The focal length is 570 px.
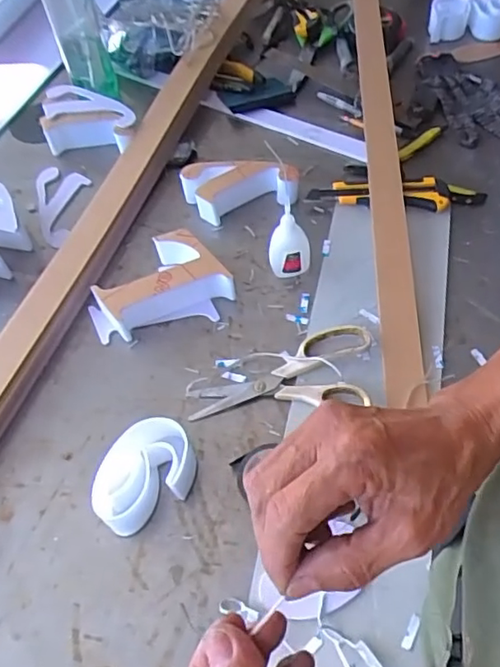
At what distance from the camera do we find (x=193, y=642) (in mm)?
460

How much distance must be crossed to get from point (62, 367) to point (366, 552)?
0.42 m

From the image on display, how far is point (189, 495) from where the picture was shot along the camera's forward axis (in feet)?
1.70

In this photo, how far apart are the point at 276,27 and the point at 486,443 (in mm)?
801

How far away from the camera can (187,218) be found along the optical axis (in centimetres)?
69.4

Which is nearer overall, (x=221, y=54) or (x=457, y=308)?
(x=457, y=308)

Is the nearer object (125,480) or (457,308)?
(125,480)

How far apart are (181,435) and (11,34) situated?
0.66 meters

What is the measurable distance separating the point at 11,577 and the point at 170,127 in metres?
0.55

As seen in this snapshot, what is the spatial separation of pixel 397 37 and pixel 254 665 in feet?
2.74

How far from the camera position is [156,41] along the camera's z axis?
2.650 ft

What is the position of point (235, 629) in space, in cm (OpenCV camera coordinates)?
(-0.6, 13.5, 27.5)

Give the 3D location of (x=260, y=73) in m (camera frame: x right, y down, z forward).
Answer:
(0.016, -0.379, 0.814)

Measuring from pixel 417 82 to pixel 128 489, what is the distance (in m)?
0.68

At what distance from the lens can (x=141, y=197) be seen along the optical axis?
71.0 cm

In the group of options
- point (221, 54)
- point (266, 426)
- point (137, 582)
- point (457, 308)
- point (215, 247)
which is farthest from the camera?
point (221, 54)

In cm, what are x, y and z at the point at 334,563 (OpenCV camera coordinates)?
(3.9, 10.5, 26.9)

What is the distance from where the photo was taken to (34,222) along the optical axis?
2.326ft

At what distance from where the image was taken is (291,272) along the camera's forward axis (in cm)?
63.3

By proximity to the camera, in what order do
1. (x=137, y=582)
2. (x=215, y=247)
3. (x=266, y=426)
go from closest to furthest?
(x=137, y=582) < (x=266, y=426) < (x=215, y=247)

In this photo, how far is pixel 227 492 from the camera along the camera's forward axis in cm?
52.1

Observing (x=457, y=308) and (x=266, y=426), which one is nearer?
(x=266, y=426)

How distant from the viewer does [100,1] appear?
3.221ft
